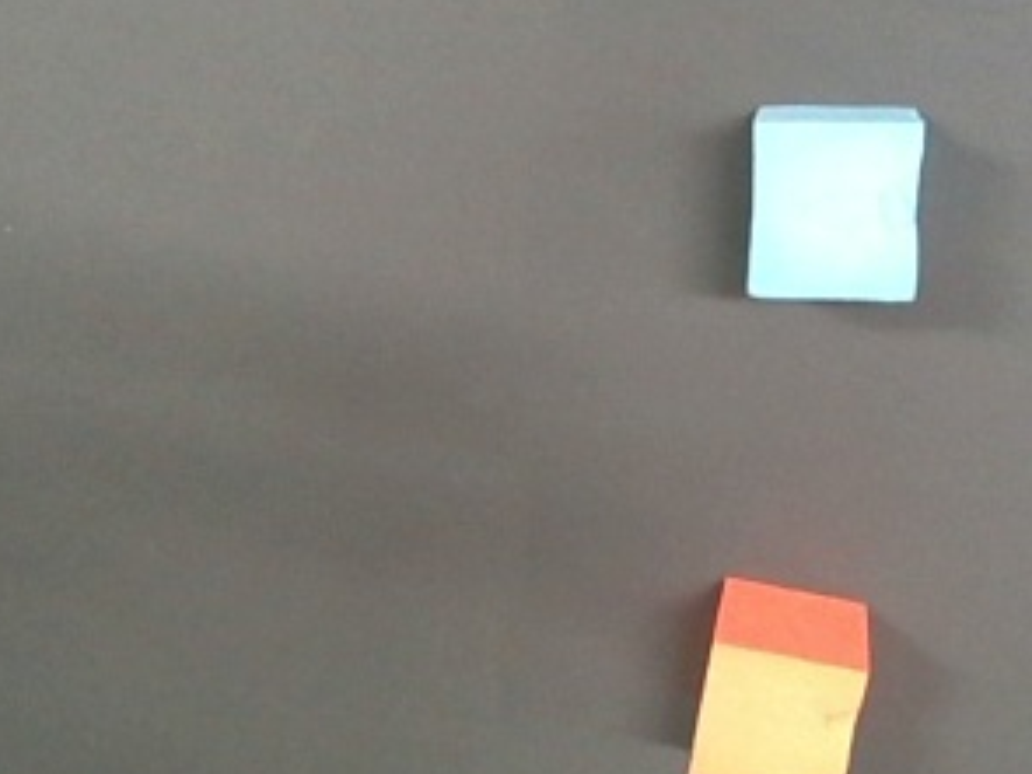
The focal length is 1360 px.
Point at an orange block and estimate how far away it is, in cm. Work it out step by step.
Location: (788, 660)
Opposite edges: (708, 679), (859, 709)
Span in the image = √((859 − 708)² + (709 − 679)²) = 154 px
Physical span ≈ 5.8 cm
Distance from the camera = focal length × physical span / span in the image = 1360 × 5.8 / 154 = 51.2 cm
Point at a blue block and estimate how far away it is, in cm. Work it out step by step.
Location: (834, 169)
Opposite edges: (754, 201), (915, 206)
Span in the image = √((915 − 754)² + (206 − 201)²) = 161 px
Physical span ≈ 5.5 cm
Distance from the camera = focal length × physical span / span in the image = 1360 × 5.5 / 161 = 46.5 cm
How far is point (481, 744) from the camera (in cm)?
61.0
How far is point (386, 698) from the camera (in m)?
0.611
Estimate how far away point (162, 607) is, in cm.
61.7
